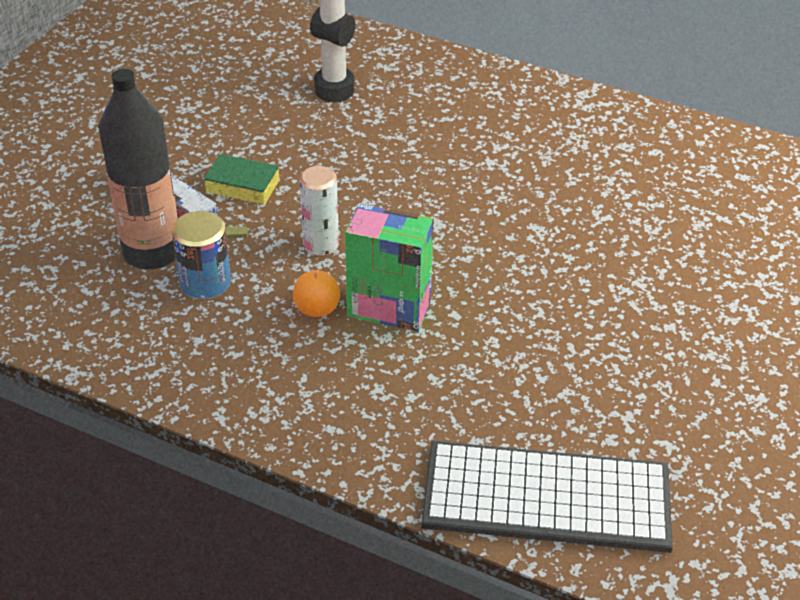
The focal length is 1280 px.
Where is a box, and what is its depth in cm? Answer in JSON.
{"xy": [389, 266], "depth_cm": 171.7}
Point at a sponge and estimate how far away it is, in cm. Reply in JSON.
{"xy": [242, 179], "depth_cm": 197.7}
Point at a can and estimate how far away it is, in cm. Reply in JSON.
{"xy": [201, 254], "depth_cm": 176.5}
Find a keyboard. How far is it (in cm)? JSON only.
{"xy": [548, 496], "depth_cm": 156.7}
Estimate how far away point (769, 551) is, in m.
1.533
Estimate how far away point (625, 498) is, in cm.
156.6
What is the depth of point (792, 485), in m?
1.604
